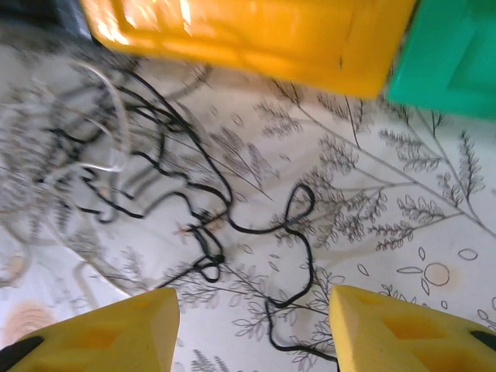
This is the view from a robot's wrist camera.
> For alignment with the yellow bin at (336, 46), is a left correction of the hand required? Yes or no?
no
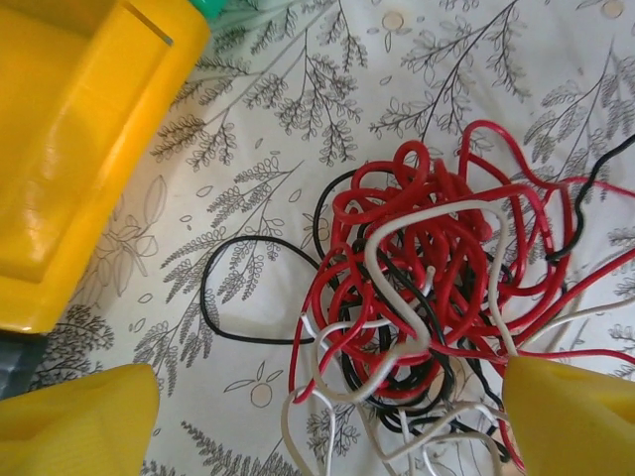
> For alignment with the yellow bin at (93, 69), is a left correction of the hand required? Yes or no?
yes
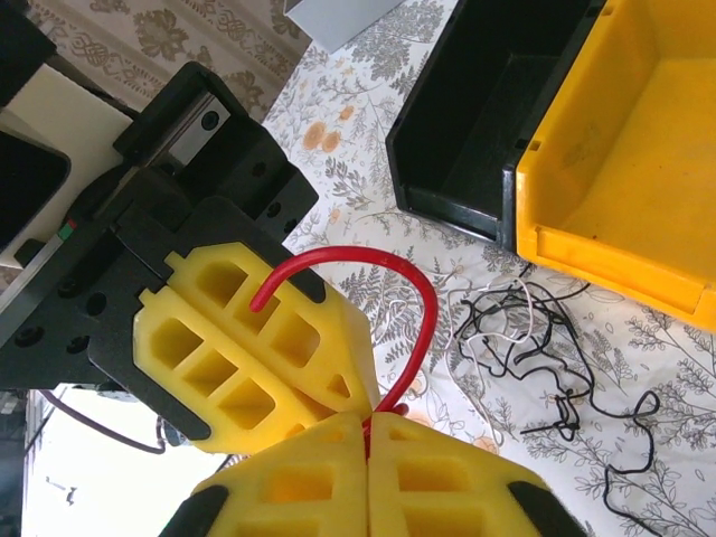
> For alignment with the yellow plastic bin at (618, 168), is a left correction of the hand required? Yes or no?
no
